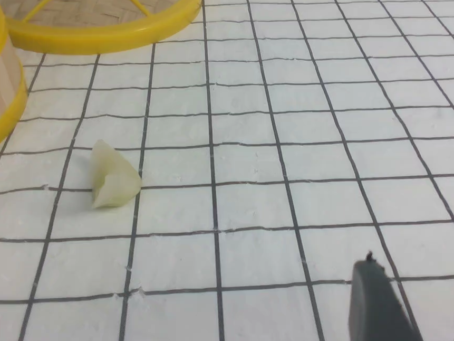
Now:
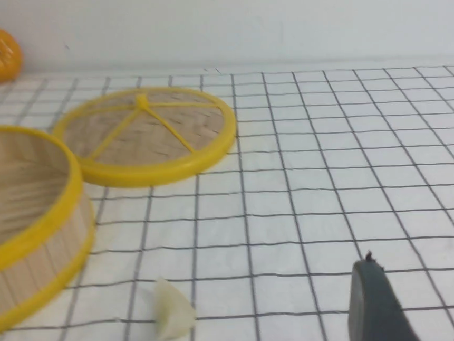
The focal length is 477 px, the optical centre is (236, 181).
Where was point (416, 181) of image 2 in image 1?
[406, 52]
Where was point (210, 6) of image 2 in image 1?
out of view
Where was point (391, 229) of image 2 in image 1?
[375, 99]
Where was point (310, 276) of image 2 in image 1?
[279, 145]
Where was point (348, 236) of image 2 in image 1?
[325, 106]
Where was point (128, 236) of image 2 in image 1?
[66, 103]
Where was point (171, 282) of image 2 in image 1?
[115, 150]
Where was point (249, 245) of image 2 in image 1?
[210, 115]
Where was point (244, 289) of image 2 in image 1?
[202, 158]
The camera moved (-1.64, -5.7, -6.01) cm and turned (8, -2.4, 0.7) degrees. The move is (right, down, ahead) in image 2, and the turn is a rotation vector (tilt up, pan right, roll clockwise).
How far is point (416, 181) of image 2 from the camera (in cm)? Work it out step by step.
Match in image 1: (406, 52)
Lens distortion: small
With the camera's turn undone = (406, 52) rotated by (-8, 2.4, -0.7) degrees = (423, 118)
Parallax in y = 118 - 181 = -63 px
Pixels from centre = 118 - 181 = -63 px
Depth = (focal length × move down - pixels from centre × move ahead) / parallax = (477 × (-5.7) - (-63) × (-6.01)) / (-63) = (-2718.9 - 378.63) / (-63) = -3097.53 / (-63) = 49.2 cm
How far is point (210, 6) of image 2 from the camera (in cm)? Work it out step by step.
Match in image 1: out of view, so can't triangulate
Estimated depth ≈ 73.6 cm
